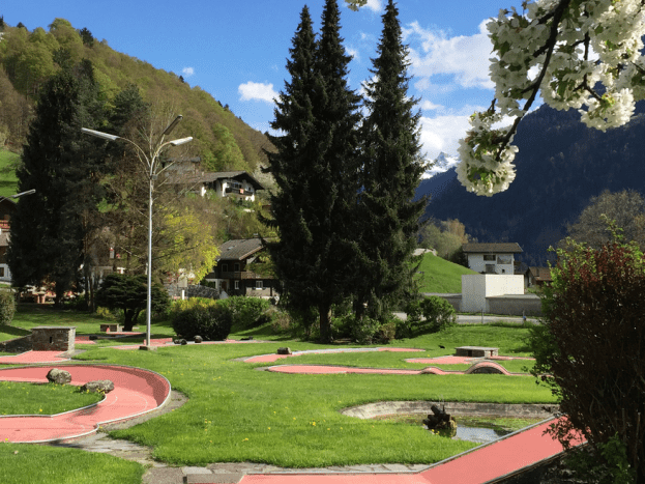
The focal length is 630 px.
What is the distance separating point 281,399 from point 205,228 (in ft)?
130

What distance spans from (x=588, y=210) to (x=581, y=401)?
82656mm

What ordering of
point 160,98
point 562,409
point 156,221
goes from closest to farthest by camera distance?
point 562,409
point 156,221
point 160,98

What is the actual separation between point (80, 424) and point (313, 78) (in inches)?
980

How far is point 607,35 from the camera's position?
377 centimetres

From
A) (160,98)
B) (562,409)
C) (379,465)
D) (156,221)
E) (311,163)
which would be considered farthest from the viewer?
(160,98)

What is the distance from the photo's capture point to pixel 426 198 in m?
35.7

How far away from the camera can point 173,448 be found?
991 cm

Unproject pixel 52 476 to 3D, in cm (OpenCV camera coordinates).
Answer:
(-349, 302, 801)

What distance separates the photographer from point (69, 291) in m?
53.8

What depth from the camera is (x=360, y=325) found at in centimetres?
3345

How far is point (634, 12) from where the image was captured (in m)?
4.05

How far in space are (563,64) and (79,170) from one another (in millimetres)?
53041

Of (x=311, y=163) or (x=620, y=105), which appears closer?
(x=620, y=105)

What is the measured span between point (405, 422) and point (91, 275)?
1701 inches

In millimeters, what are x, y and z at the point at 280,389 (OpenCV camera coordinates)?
(-1098, 3675, 16095)

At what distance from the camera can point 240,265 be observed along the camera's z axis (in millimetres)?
74739

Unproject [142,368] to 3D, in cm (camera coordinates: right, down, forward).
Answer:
(-517, 362, 1792)

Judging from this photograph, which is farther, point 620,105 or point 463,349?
point 463,349

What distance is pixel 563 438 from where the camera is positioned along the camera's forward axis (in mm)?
8273

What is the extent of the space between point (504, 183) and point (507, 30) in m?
0.96

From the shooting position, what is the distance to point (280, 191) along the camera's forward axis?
111 ft

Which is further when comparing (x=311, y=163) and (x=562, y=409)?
(x=311, y=163)
